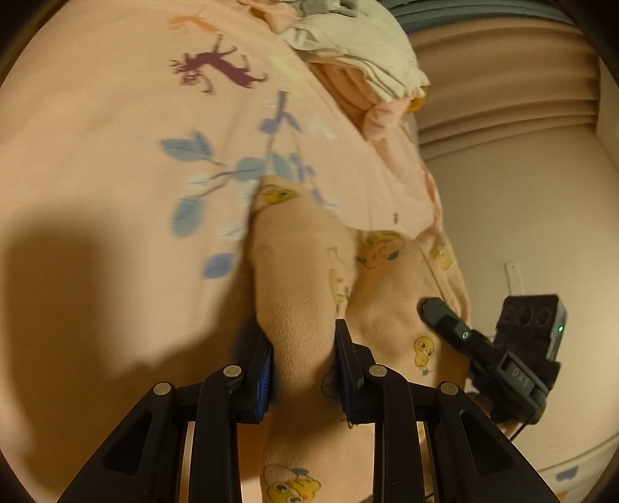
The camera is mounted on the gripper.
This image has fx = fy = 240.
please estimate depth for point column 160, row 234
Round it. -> 10 centimeters, roughly.
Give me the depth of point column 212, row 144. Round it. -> About 14 centimeters from the camera.
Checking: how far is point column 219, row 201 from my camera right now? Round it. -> It's about 14 centimeters away.
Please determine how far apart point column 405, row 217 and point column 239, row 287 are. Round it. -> Somewhere around 53 centimeters.
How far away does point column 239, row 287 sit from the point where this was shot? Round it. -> Its depth is about 14 centimeters.
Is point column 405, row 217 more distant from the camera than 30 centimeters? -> yes
